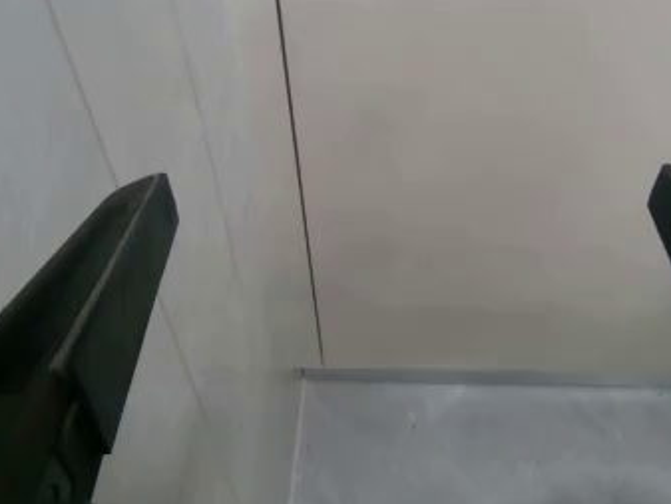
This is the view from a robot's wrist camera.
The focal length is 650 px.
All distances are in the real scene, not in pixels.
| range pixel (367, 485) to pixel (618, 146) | 18 inches. |
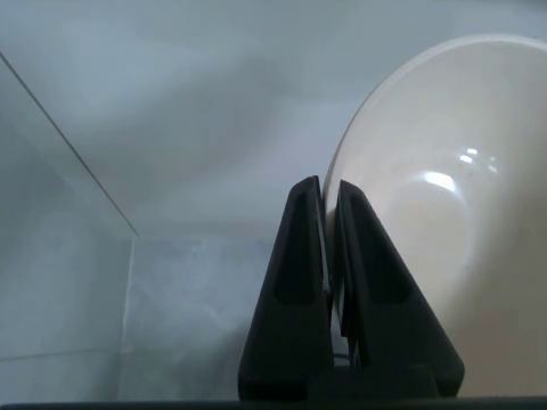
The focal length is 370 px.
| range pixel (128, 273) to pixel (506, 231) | 30 inches. |
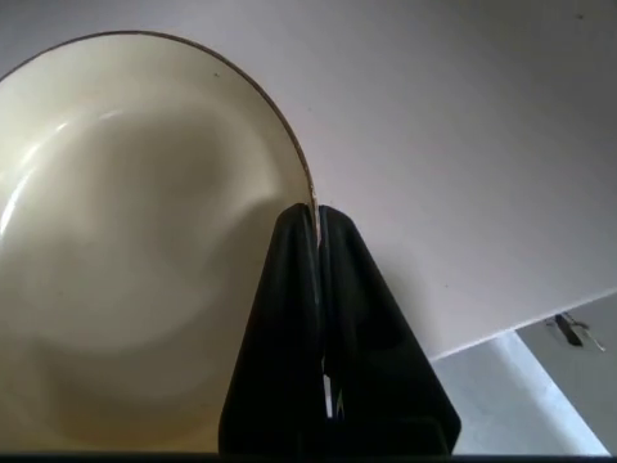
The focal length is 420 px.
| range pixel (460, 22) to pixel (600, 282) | 4 inches. |
